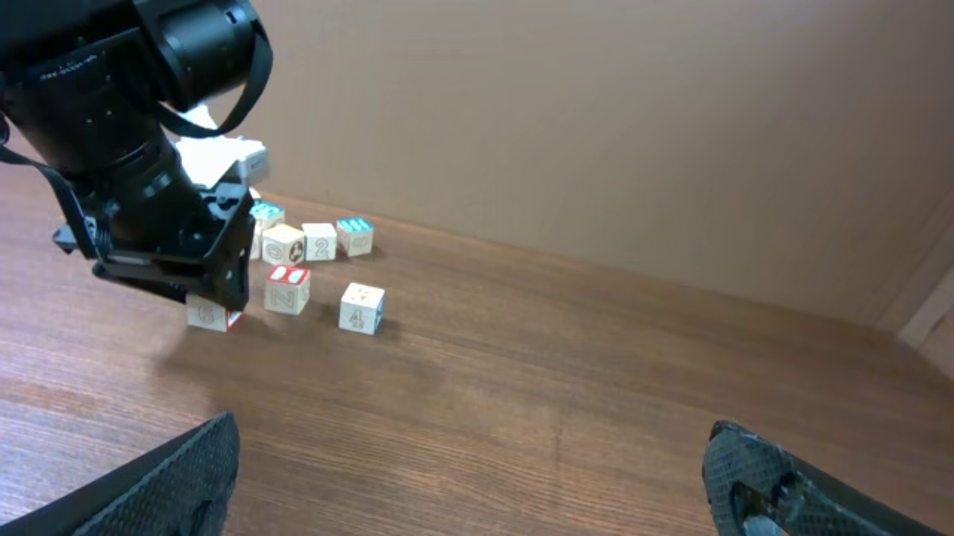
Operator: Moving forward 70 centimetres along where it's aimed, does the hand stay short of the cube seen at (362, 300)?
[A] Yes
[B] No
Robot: B
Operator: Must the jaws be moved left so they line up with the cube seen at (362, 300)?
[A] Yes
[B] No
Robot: A
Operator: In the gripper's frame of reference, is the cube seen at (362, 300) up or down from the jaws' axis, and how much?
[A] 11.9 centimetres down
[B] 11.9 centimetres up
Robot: A
